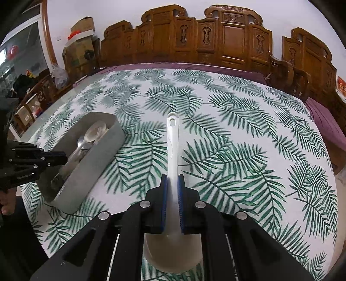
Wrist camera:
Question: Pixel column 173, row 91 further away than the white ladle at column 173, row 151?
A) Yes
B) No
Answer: A) Yes

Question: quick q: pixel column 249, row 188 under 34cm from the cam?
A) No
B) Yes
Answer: B) Yes

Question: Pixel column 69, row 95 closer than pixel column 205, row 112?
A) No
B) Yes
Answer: A) No

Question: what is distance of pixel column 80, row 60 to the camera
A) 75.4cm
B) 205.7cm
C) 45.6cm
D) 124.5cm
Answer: D) 124.5cm

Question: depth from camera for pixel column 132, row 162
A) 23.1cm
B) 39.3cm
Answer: A) 23.1cm

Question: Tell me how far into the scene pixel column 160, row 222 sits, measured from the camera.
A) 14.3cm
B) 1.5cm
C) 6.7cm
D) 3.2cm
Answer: C) 6.7cm

